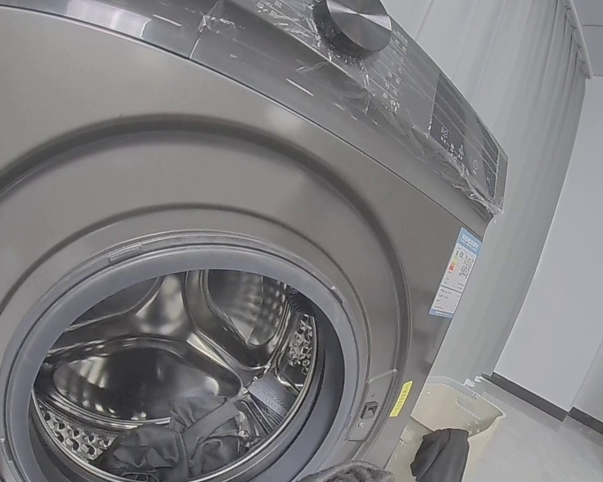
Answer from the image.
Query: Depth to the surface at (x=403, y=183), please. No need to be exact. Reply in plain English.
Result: The estimated depth of the surface at (x=403, y=183) from the camera is 27 centimetres.
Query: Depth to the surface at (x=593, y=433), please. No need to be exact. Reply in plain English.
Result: The estimated depth of the surface at (x=593, y=433) from the camera is 133 centimetres.
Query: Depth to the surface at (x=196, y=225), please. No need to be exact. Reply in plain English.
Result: The estimated depth of the surface at (x=196, y=225) from the camera is 20 centimetres.
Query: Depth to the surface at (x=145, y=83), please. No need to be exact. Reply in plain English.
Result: The estimated depth of the surface at (x=145, y=83) from the camera is 16 centimetres.
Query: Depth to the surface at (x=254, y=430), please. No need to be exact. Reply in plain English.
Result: The estimated depth of the surface at (x=254, y=430) from the camera is 47 centimetres.
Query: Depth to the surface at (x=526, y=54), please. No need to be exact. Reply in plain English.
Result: The estimated depth of the surface at (x=526, y=54) from the camera is 132 centimetres.
